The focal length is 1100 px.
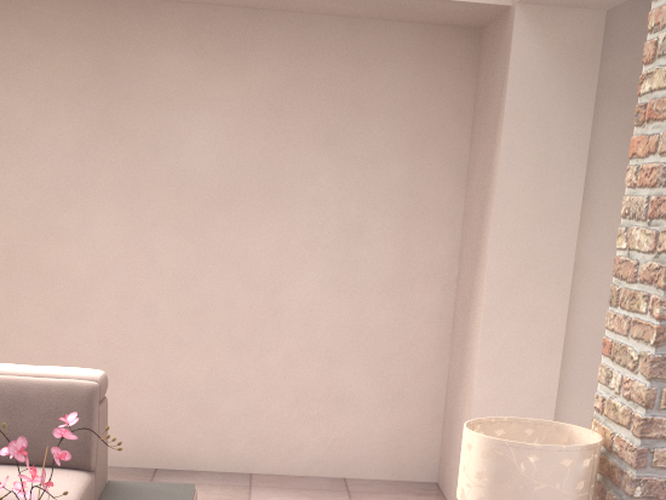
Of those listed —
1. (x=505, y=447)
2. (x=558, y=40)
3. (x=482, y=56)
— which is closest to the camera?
(x=505, y=447)

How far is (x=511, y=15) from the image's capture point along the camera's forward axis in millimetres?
5074

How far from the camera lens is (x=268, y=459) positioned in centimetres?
579

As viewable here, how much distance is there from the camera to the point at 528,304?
5067 mm

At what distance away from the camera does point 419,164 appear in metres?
5.77

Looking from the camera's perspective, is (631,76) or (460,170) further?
(460,170)

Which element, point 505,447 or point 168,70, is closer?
point 505,447

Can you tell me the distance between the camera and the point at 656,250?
2.88 meters

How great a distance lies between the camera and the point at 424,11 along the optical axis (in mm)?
5398

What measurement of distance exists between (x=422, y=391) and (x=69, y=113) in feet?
7.19

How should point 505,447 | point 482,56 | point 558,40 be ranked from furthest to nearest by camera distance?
point 482,56, point 558,40, point 505,447

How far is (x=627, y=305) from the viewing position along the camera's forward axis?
304 cm

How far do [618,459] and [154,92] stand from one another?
340cm

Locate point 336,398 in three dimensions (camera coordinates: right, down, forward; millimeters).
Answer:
(15, 761, 5798)

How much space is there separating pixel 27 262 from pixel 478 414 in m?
2.37

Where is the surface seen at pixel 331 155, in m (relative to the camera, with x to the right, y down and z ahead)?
(-0.01, -0.44, 5.75)

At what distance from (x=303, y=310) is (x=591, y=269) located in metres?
1.48

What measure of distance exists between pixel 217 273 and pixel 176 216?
1.09 feet

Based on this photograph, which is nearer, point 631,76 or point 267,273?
point 631,76

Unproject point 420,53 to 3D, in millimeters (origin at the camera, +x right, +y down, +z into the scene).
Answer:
(424, -897, 5751)

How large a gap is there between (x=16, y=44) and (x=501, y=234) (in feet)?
8.04

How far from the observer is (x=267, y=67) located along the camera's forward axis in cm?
571

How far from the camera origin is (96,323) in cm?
570
